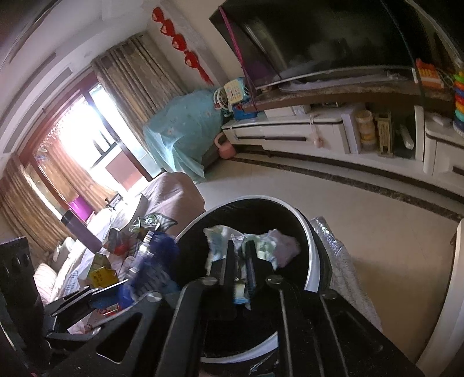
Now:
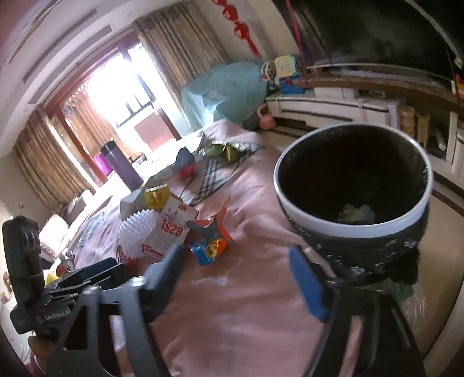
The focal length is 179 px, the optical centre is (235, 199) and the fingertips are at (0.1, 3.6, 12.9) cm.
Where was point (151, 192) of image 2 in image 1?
[94, 273]
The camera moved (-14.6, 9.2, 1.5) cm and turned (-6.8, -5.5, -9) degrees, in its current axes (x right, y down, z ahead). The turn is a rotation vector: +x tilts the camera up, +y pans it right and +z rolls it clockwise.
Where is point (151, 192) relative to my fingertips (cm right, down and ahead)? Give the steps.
Same point in image 1: (94, 273)
Lens distortion: too large to triangulate
Estimated depth ≈ 30.1 cm
Right of the camera ≈ -15.4 cm
Down from the camera ≈ -1.2 cm
Offset = (right, down, depth) - fingertips = (-15.4, -1.2, 30.1) - (0.1, 3.6, 12.9) = (-15.5, -4.8, 17.2) cm
Between the fingers? no
